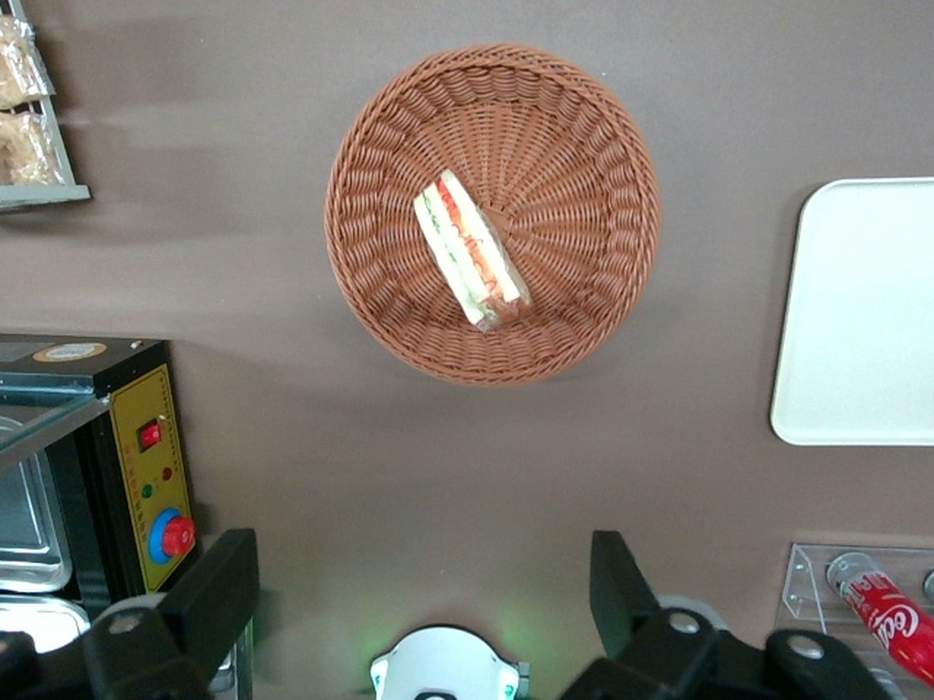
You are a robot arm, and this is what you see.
Looking at this photo, what's the depth of the sandwich at (467, 250)? [inches]
Answer:
18.2 in.
How far apart sideways are the gripper tips and the basket at (584, 174), and in what direction? [inches]
Answer:
Right: 4.6 in.
Shift needed to aim at the sandwich at (467, 250), excluding any forward motion? [inches]
Answer:
Right: 0.4 in, up: 3.5 in.
by how far is the basket at (584, 174) above or below the gripper axis in the wrist cam image
[inches]
Answer:
Up: 6.2 in.
